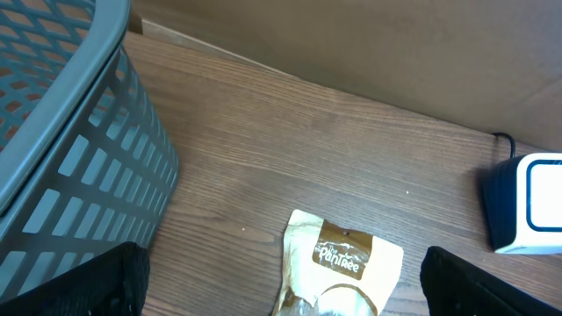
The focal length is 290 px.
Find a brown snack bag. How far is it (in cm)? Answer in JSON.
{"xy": [342, 263], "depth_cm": 35.7}
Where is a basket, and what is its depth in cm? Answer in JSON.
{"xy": [90, 163], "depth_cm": 19.1}
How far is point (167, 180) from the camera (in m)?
0.343
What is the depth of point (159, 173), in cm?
31.5
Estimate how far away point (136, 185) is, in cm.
26.8
